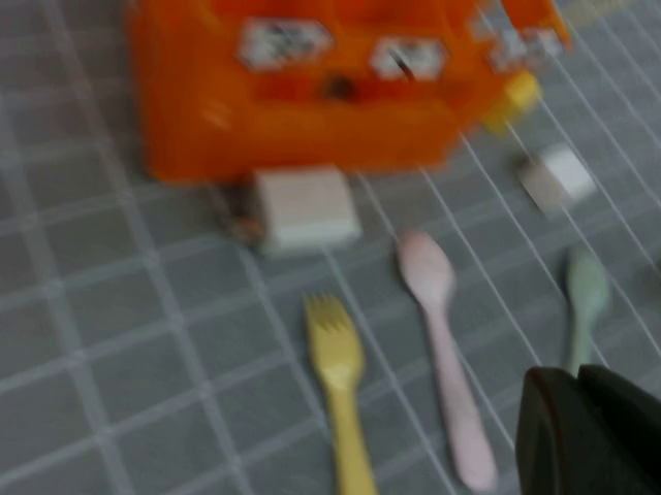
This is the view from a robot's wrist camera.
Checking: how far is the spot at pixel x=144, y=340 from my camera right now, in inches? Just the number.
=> 12.5
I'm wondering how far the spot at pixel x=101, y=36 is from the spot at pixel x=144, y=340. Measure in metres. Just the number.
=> 0.211
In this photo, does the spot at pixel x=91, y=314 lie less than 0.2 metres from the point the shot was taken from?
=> no
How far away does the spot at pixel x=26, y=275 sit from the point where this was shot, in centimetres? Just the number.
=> 31.6
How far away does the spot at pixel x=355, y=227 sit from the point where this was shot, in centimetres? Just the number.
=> 36.7
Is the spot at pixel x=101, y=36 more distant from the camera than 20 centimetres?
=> yes
